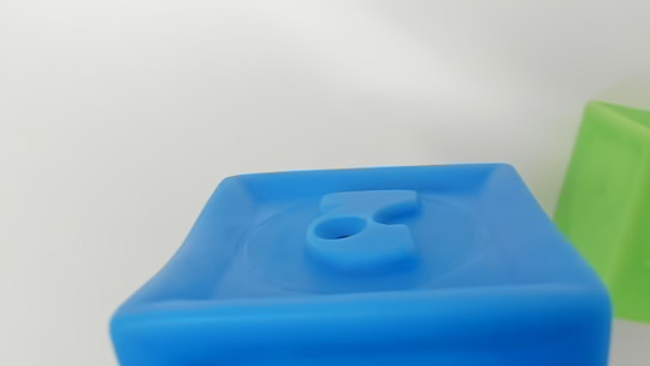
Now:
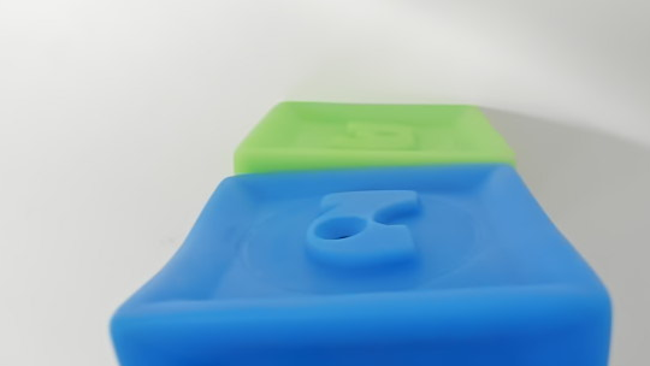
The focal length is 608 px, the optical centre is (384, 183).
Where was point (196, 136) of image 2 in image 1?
[516, 117]
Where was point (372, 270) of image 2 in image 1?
moved
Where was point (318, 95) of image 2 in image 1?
[619, 100]
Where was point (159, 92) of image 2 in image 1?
[499, 78]
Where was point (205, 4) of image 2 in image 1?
[555, 17]
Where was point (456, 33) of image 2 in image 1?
out of view
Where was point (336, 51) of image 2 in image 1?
[643, 68]
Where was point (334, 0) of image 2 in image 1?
out of view
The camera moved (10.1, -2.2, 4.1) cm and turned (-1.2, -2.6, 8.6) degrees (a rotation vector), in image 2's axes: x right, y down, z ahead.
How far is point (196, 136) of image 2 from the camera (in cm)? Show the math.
Same point in image 1: (516, 117)
Lens distortion: small
Corrected for the turn = (516, 117) rotated by (1.2, 2.6, -8.6) degrees = (533, 82)
Disparity in x = 533 - 196 = 337 px
Pixels from centre = 533 - 384 = 149 px
Depth = (focal length · move right - pixels from centre · move ahead) / disparity = (608 · 10.1 - 149 · 4.1) / 337 = (6140.8 - 610.9) / 337 = 5529.9 / 337 = 16.4 cm
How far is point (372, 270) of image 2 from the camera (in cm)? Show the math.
Same point in image 1: it moved, so can't triangulate
Depth ≈ 8.1 cm
